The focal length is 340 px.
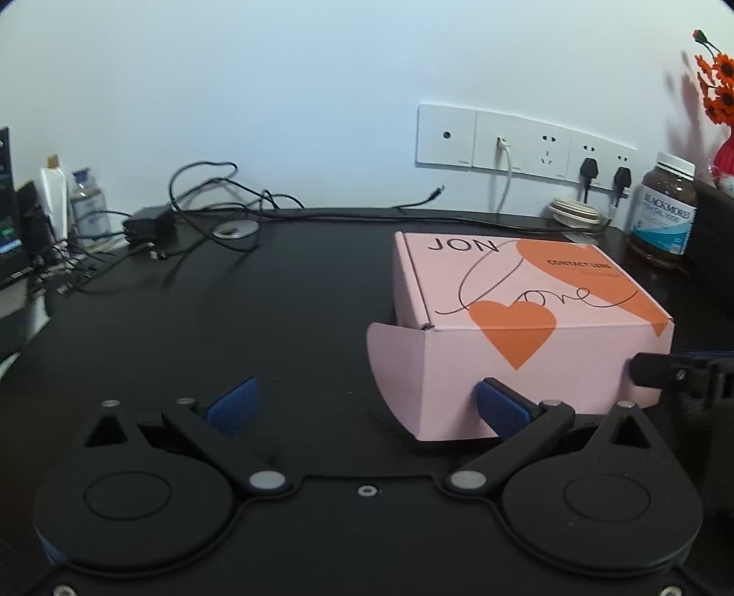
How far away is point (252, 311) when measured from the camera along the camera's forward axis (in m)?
0.263

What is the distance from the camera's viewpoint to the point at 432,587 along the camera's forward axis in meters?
0.035

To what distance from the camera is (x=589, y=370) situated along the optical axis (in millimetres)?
154

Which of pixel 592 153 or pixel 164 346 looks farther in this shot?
pixel 592 153

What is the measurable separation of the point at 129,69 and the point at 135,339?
18.90 inches

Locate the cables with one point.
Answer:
(221, 204)

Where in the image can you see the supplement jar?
[664, 211]

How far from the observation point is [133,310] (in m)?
0.257

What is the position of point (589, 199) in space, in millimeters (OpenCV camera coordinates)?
(391, -176, 494)

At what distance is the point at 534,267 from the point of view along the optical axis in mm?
202

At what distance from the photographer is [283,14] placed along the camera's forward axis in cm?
35.2

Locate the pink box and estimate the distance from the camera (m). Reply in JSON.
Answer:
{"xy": [518, 330], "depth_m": 0.148}

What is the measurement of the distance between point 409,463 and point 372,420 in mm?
33

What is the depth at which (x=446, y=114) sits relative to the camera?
1.433ft

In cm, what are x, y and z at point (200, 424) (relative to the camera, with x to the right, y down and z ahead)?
(-4.4, 3.3, 7.9)

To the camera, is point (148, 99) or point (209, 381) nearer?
point (209, 381)

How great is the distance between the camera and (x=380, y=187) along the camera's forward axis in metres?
0.493

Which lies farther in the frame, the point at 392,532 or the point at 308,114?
the point at 308,114

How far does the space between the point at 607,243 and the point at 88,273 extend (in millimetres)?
746

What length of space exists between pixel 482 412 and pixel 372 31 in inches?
19.26
